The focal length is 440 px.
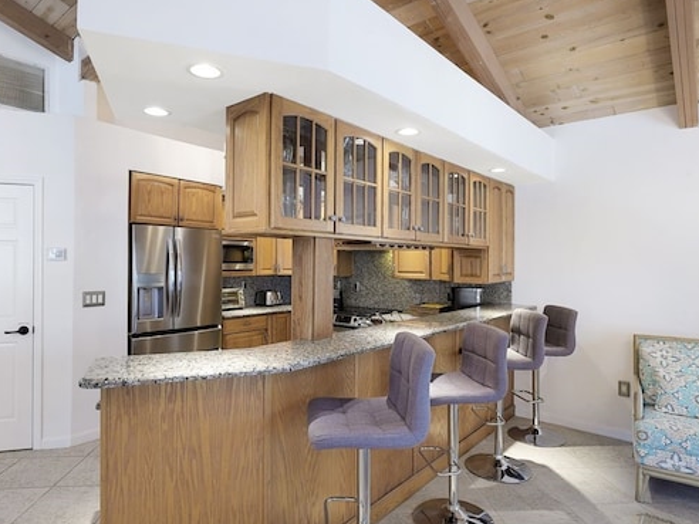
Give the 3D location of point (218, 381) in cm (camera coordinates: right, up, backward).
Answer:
(-54, -49, -181)

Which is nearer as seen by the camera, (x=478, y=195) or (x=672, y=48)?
(x=672, y=48)

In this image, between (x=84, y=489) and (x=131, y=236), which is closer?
(x=84, y=489)

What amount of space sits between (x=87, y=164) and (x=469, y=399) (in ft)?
10.9

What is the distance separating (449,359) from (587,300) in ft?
5.23

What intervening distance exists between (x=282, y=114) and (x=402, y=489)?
2.26m

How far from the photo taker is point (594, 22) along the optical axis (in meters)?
3.01

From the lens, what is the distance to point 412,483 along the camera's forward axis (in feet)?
9.05

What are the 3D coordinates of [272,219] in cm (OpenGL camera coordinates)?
(-36, 20, -204)

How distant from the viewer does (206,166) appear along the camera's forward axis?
431cm

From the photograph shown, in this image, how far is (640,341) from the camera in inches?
134

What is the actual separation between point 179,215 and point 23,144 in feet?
4.10

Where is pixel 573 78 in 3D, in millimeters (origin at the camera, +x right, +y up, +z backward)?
(1760, 1441, -3528)

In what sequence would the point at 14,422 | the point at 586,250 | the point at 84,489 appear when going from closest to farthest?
the point at 84,489, the point at 14,422, the point at 586,250

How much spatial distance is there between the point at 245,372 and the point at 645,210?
357 centimetres

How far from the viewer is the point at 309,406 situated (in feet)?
6.47

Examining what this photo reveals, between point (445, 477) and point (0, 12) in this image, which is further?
point (0, 12)

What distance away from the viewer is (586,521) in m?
2.49

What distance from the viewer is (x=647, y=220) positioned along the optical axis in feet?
12.1

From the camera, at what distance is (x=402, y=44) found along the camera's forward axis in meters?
2.22

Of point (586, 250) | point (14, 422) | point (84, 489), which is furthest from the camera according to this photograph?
point (586, 250)

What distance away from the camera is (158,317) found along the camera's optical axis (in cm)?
385

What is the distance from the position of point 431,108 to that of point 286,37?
0.98 metres
